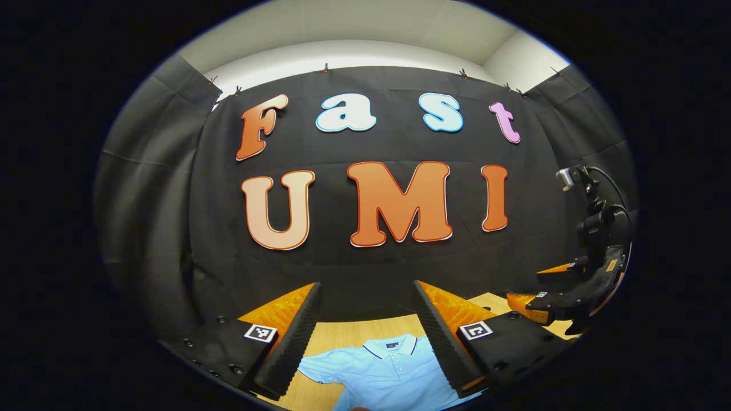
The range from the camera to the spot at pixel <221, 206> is 634 millimeters.
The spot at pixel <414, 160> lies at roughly 632 millimeters from the camera.
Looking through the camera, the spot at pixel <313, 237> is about 628 millimeters away.
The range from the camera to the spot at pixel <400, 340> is 436 millimeters.
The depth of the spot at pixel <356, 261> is 627 millimeters.
